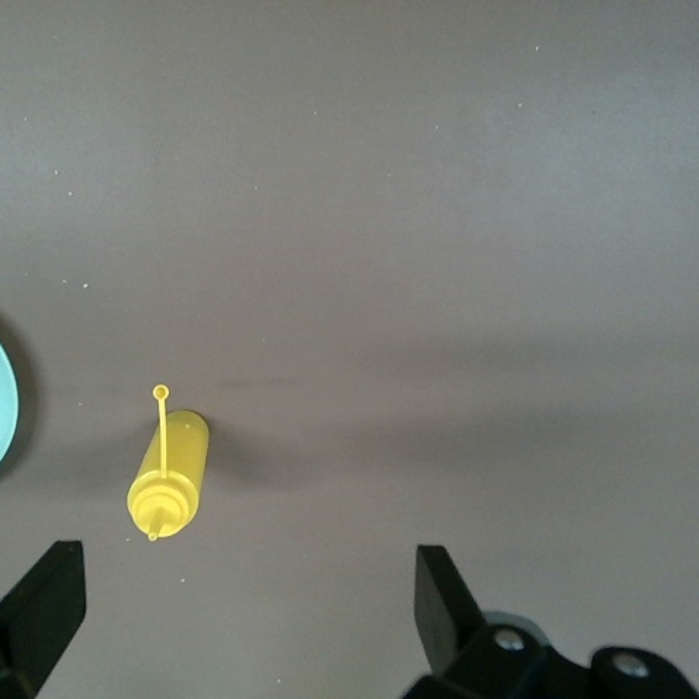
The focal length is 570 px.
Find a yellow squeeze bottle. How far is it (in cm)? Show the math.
Pixel: (168, 484)
Edges: (142, 459), (203, 474)
Size in the image = sqrt((203 - 142)**2 + (474 - 459)**2) = 63 px
Physical size ~ 4.5 cm
Depth = focal length * physical size / size in the image = 570 * 4.5 / 63 = 40.7 cm
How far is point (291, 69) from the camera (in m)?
0.455
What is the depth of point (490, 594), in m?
0.565
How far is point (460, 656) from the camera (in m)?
0.102
